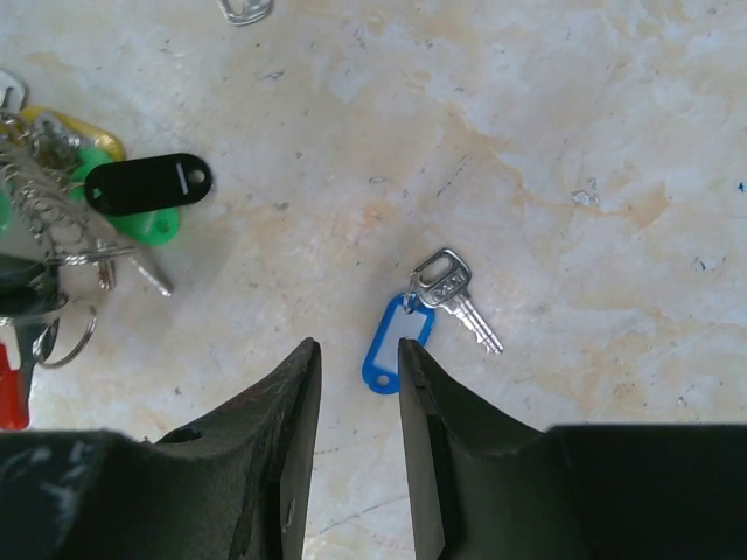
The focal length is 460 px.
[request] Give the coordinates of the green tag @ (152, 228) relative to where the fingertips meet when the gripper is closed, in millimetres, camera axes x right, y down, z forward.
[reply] -94, -45, 52
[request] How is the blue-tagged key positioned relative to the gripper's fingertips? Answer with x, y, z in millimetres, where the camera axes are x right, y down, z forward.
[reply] 15, -2, 54
